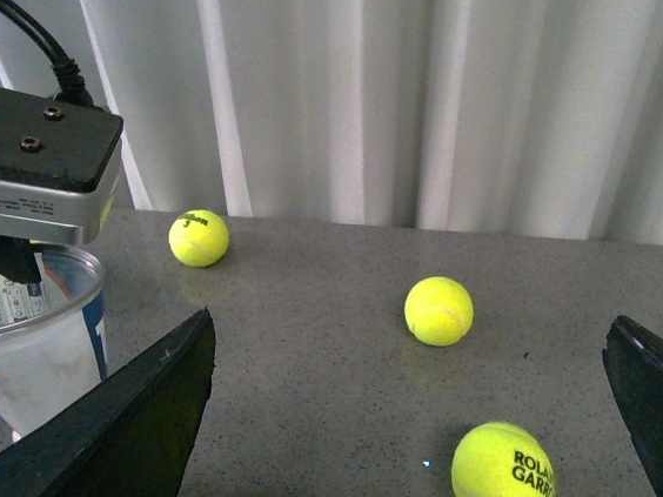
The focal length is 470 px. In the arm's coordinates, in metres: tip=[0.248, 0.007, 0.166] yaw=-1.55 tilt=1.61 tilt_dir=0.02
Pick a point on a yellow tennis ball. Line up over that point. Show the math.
Yellow tennis ball: pixel (500, 461)
Going straight down, the gripper lands: below the picture
Gap right in the picture ≈ 0.075 m
Gap up in the picture ≈ 0.113 m
Picture right, in the arm's axes = (cos(yaw), sin(yaw)) = (cos(-1.55), sin(-1.55)) = (0.021, -1.000)
Picture up, in the arm's axes = (-sin(yaw), cos(yaw)) = (1.000, 0.021)
Move = gap right × picture right + gap up × picture up = 0.075 × (0.021, -1.000) + 0.113 × (1.000, 0.021) = (0.115, -0.073) m
New position = tip + move = (0.248, 0.007) + (0.115, -0.073) = (0.363, -0.066) m
Distance to move = √(0.115² + (-0.073)²) = 0.136 m
Lined up to begin with (within 0.02 m)? 0.136 ≥ 0.02, so no
